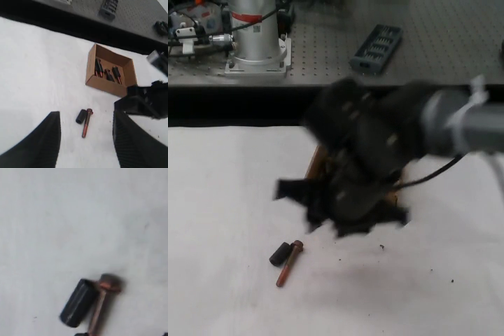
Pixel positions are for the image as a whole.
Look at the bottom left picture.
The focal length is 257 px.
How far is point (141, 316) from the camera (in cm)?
19.7
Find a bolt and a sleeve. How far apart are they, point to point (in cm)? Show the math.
Bolt: at (99, 309), depth: about 20.0 cm
Sleeve: at (77, 303), depth: about 19.8 cm
Gap across the image: about 1.7 cm
Depth gap = 20.0 - 19.8 = 0.2 cm
Straight-line distance = sqrt(gap across the image^2 + depth gap^2) = sqrt(1.7^2 + 0.2^2) = 1.7 cm
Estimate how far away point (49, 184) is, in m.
0.209
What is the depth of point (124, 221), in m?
0.193
